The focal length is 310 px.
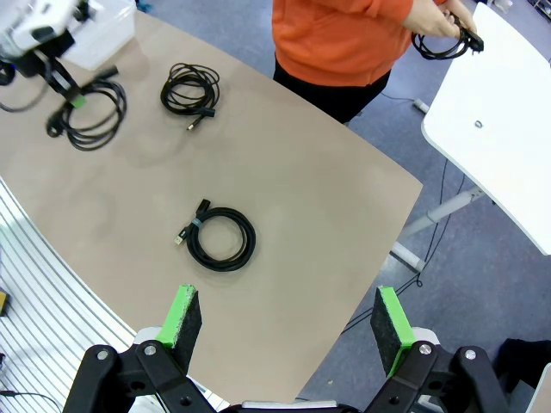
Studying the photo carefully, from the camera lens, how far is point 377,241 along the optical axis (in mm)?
601

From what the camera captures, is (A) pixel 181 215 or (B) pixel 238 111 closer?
(A) pixel 181 215

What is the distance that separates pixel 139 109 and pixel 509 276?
214.8cm

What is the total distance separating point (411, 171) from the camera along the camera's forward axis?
1.718 m

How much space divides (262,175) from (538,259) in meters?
2.224

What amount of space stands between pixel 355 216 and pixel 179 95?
18.23 inches

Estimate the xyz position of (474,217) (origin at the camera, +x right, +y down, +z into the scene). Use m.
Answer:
(1.235, 0.030, 1.681)

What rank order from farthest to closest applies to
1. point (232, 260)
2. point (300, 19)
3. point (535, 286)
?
point (535, 286) > point (300, 19) > point (232, 260)

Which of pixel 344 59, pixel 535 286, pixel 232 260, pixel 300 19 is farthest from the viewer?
pixel 535 286

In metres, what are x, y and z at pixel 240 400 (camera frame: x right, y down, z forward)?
(-0.065, 0.332, 0.479)

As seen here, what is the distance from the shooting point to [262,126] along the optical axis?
647 millimetres

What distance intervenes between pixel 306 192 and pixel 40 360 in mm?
773

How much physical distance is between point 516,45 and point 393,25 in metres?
1.067

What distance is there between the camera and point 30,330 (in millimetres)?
572

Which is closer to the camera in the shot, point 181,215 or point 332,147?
point 181,215

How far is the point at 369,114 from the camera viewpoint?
5.944 ft

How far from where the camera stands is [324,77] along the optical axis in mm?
733

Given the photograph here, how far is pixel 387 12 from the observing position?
18.39 inches

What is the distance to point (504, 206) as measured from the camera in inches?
27.48

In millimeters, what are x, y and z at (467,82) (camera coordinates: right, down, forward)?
(616, -423, 819)

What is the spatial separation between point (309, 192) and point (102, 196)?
417 millimetres

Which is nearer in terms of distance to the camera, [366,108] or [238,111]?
[238,111]

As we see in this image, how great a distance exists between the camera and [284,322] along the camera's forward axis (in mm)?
533
